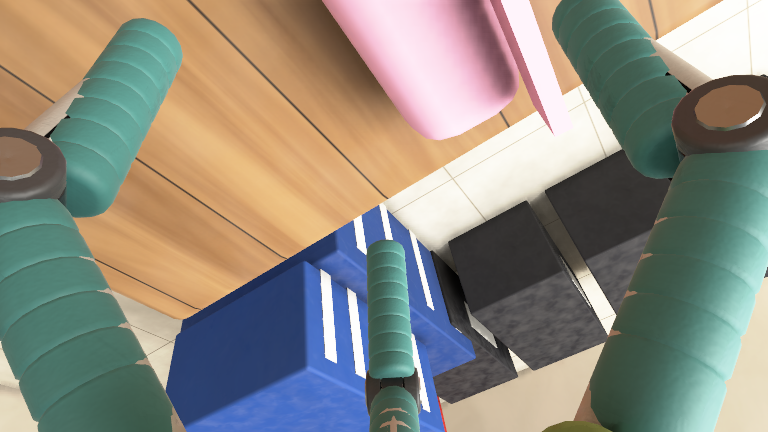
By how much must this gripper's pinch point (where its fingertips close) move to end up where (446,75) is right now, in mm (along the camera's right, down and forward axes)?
(29, -35, 68)

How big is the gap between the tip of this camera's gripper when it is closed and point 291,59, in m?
0.127

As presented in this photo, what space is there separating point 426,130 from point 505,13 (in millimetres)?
73

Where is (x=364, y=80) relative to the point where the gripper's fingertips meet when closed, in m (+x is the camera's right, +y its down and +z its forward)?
(-0.008, -0.048, 0.120)

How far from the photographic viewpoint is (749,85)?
0.214 ft

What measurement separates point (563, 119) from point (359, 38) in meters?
0.089

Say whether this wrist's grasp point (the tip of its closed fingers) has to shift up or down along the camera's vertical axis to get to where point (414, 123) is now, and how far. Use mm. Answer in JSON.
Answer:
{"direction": "up", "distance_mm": 19}

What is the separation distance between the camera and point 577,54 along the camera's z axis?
0.094 meters

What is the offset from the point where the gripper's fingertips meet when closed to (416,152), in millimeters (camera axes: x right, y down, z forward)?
(23, -15, 159)

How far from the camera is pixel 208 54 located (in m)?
0.226

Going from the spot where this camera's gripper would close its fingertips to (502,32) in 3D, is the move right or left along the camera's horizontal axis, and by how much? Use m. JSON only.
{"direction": "right", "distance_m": 0.053}

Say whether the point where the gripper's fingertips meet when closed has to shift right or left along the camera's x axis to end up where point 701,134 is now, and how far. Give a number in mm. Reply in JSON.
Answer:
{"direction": "right", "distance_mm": 47}

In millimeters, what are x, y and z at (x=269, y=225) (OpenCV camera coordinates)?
(-77, 6, 313)

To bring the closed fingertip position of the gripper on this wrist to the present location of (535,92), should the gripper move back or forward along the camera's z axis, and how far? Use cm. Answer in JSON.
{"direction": "forward", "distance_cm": 5.6}

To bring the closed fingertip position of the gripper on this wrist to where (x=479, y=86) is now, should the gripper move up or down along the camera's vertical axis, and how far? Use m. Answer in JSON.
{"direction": "up", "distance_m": 0.032}

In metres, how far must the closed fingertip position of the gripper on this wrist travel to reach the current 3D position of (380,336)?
0.063

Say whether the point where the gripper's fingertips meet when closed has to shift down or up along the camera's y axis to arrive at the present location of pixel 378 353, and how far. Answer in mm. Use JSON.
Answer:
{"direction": "down", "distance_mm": 66}

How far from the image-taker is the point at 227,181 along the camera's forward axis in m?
0.282

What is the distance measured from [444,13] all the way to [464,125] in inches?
2.18

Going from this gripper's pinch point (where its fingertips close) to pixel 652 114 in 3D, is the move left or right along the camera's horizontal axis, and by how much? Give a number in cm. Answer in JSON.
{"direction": "right", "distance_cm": 4.5}
